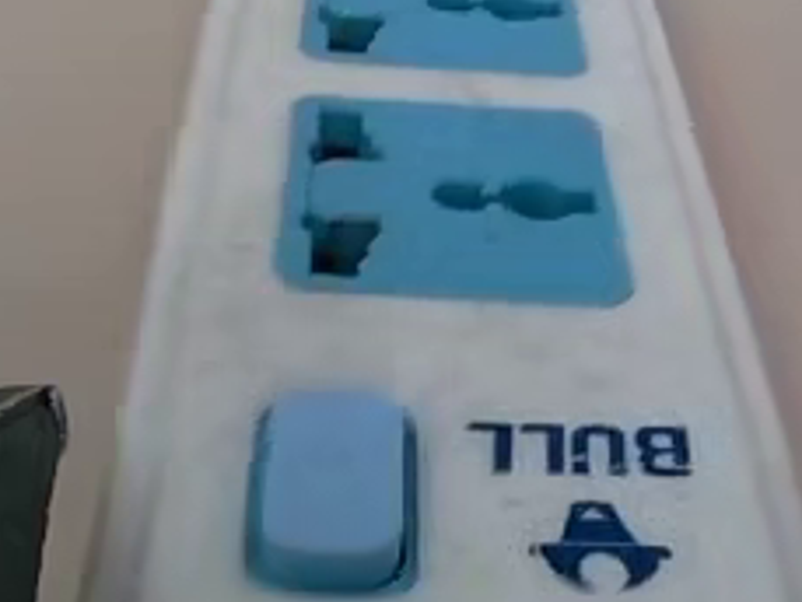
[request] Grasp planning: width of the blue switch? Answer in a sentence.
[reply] The span of the blue switch from edge to edge is 1.3cm.
